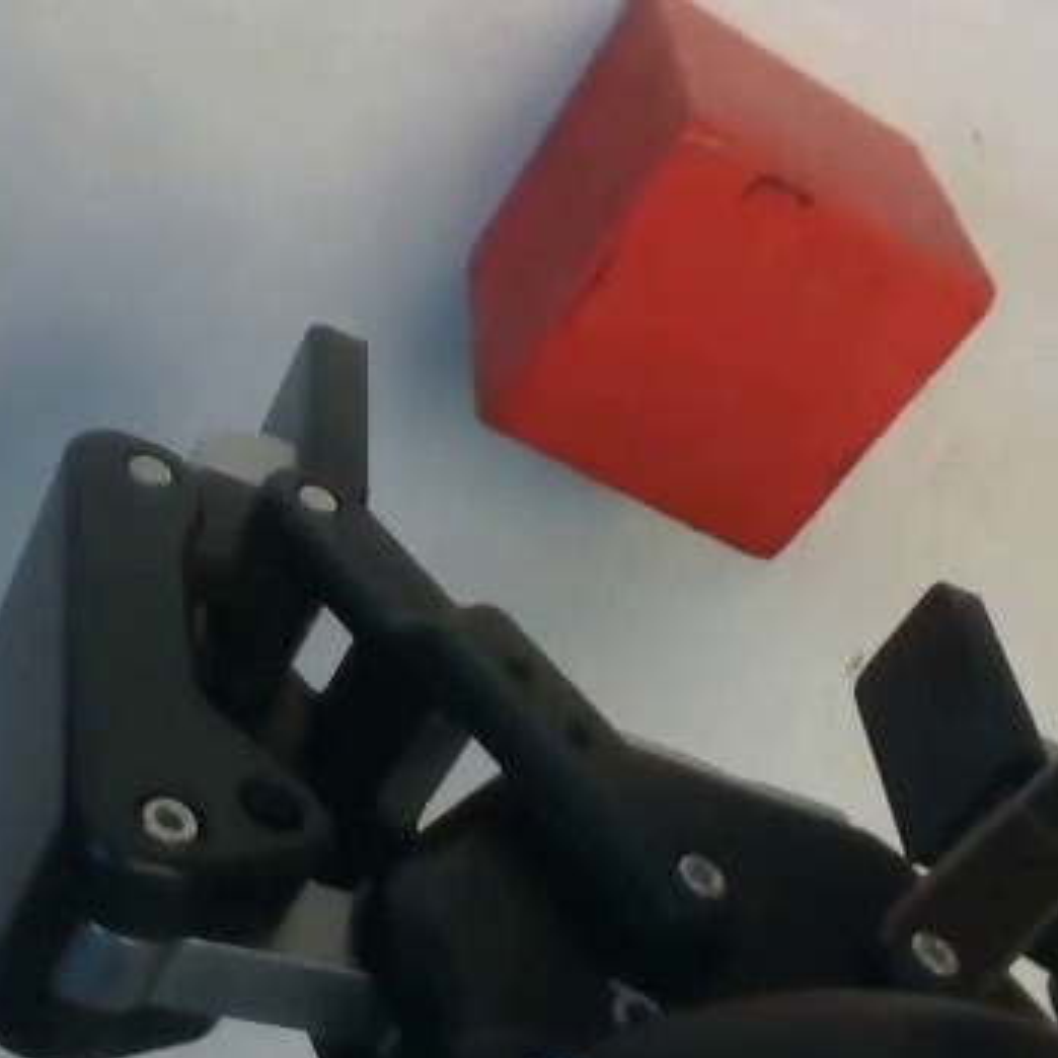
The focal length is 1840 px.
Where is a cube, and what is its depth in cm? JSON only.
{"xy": [728, 275], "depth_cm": 23.4}
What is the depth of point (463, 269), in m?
0.291
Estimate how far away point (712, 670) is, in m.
0.343
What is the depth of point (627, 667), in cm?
34.2
